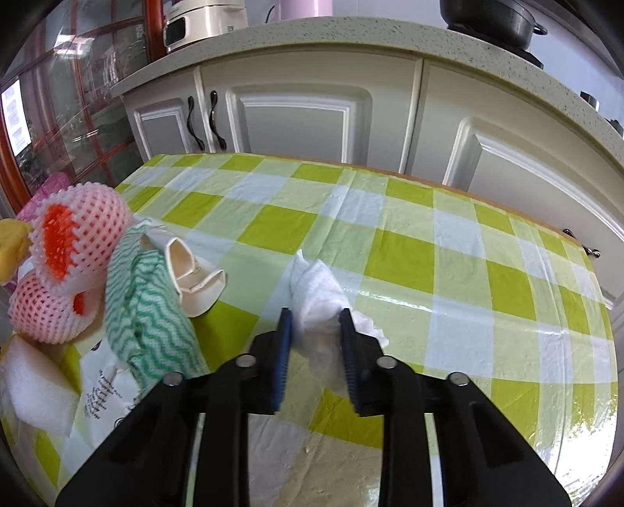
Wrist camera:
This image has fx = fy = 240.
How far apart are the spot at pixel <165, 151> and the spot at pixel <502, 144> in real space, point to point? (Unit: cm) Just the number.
72.3

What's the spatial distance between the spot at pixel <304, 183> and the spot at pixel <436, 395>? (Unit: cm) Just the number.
24.5

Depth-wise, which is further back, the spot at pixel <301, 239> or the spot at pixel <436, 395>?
spot at pixel <301, 239>

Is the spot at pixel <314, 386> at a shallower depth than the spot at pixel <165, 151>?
yes

